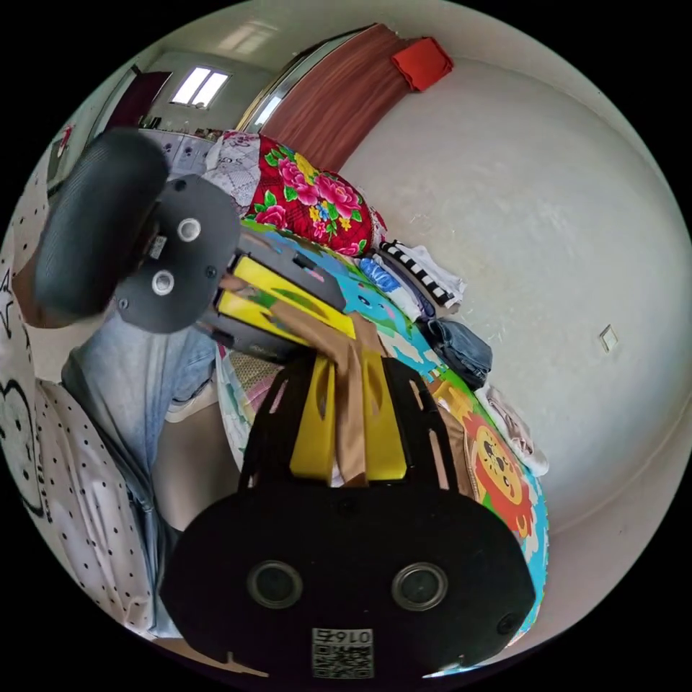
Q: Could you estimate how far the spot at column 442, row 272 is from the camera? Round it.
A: 117 cm
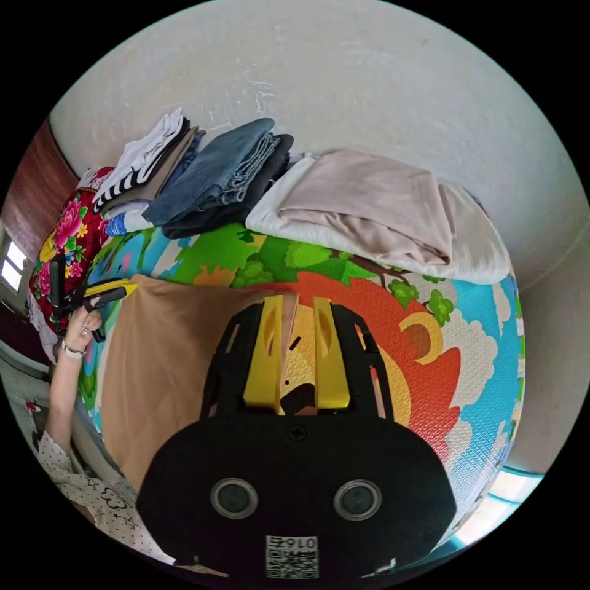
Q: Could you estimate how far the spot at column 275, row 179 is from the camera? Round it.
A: 44 cm
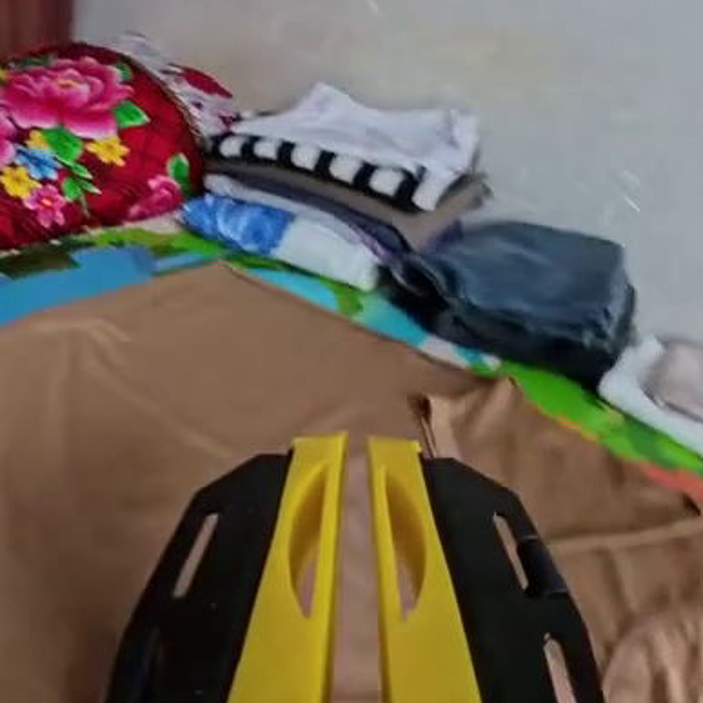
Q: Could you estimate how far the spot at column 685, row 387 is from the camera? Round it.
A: 77 cm
